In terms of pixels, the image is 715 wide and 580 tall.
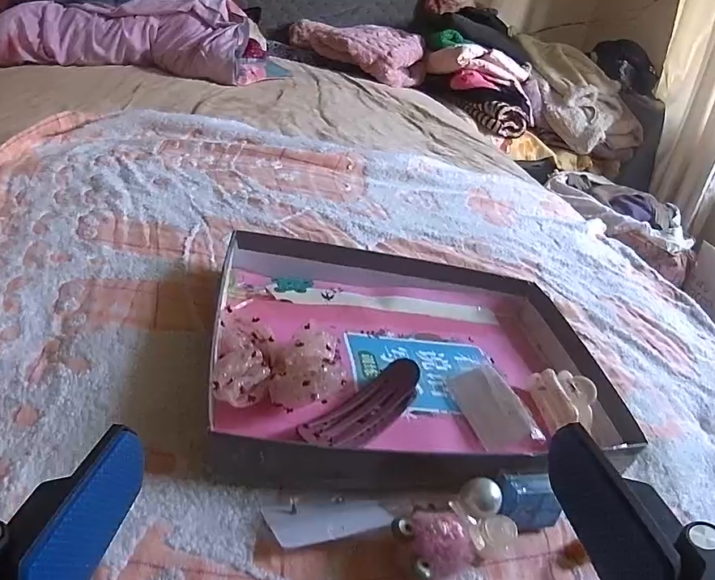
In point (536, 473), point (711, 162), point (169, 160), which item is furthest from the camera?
point (711, 162)

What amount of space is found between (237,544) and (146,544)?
45 millimetres

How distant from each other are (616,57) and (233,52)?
1.719m

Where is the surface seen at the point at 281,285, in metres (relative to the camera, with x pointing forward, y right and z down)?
(0.424, -0.065, -0.004)

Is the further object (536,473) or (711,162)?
(711,162)

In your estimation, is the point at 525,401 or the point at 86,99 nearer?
the point at 525,401

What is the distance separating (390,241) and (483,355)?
0.662 ft

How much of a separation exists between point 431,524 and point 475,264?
1.261 feet

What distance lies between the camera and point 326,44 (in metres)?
1.612

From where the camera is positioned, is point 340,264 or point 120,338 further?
point 340,264

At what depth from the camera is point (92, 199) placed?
465 mm

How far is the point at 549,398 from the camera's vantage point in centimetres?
34.7

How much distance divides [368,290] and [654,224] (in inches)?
53.62

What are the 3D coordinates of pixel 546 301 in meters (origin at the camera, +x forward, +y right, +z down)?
(0.464, 0.184, 0.011)

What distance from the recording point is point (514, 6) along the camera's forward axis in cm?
215.2

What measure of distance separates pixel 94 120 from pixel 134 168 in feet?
0.549

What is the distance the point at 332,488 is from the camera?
0.260m

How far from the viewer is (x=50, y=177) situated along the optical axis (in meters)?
0.487

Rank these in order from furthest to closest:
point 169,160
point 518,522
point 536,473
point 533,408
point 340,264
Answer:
point 169,160 > point 340,264 > point 533,408 > point 536,473 > point 518,522

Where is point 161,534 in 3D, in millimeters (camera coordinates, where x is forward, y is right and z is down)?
(206, -94, 118)

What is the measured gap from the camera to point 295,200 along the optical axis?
23.14 inches

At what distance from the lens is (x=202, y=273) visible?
0.409m

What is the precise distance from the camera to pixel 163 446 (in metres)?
0.254
